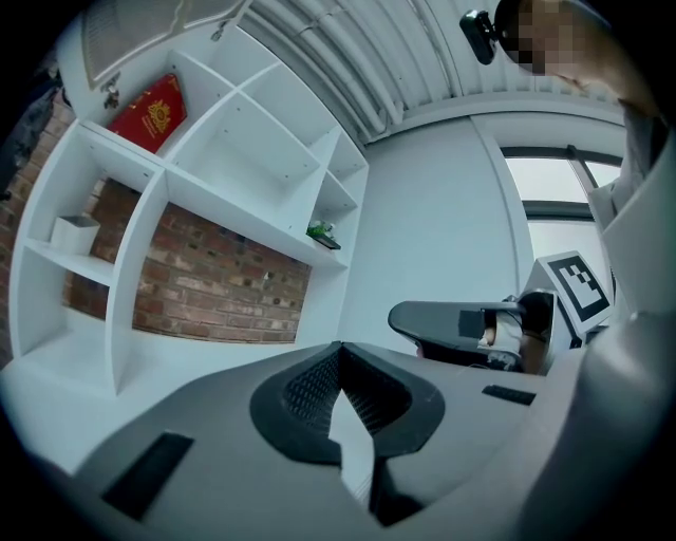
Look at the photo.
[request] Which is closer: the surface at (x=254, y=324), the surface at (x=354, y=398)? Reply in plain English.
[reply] The surface at (x=354, y=398), it seems.
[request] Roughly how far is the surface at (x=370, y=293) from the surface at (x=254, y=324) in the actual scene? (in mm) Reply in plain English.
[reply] That's roughly 710 mm.
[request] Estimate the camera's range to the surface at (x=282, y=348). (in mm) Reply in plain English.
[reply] I'd say 741 mm.
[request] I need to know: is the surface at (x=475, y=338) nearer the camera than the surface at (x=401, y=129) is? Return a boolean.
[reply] True
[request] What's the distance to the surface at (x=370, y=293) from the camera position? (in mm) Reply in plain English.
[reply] Looks like 1032 mm.
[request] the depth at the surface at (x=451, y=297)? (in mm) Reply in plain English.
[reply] It's 735 mm away.
